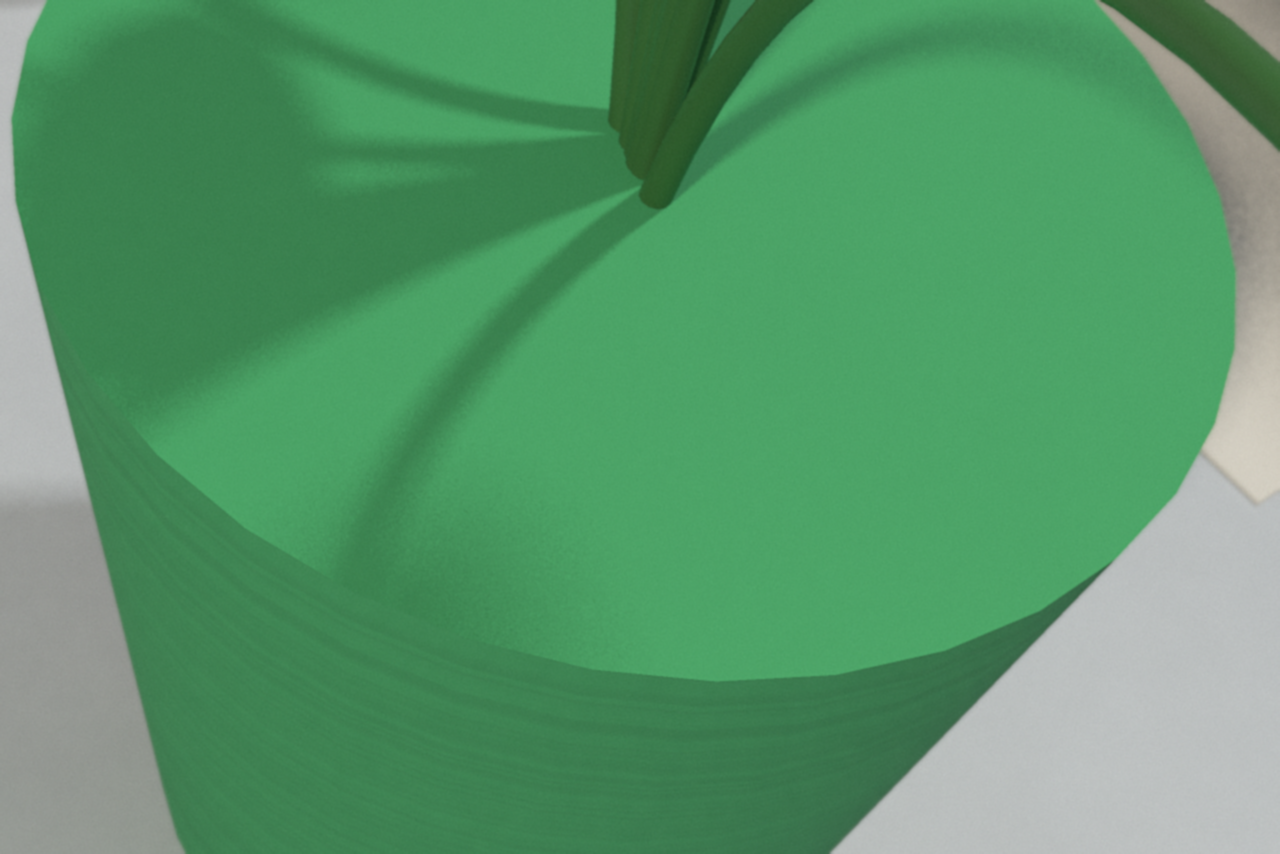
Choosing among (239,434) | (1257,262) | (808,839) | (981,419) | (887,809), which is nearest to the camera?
(239,434)

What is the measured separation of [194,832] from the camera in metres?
0.352

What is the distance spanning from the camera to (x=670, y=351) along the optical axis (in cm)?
27.8

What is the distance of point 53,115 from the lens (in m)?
0.283

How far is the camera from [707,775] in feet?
0.905

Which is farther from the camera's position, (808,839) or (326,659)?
(808,839)

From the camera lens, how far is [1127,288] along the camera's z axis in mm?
298

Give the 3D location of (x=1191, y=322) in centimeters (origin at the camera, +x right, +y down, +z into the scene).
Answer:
(6.4, -1.2, 29.6)

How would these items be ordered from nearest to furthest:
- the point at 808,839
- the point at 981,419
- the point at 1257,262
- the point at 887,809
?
the point at 981,419, the point at 808,839, the point at 887,809, the point at 1257,262

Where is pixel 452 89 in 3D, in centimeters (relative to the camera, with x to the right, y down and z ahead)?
(-2.2, -3.9, 29.7)

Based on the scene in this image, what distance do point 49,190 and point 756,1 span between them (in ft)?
0.267

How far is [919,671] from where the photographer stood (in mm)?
263

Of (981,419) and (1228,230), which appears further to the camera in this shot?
(1228,230)

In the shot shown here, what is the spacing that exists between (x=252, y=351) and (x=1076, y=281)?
0.097 metres

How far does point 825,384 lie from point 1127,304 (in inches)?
1.62

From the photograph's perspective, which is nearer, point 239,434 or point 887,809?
point 239,434

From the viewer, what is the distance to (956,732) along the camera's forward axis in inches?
16.23

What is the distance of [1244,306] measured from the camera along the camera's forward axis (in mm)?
485

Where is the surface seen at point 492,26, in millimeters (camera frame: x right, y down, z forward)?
(-18, -48, 305)

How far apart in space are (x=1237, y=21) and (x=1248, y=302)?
3.23 inches

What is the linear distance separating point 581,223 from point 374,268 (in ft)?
0.082

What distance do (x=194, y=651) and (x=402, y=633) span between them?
47 mm

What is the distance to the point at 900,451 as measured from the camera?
27.5 centimetres
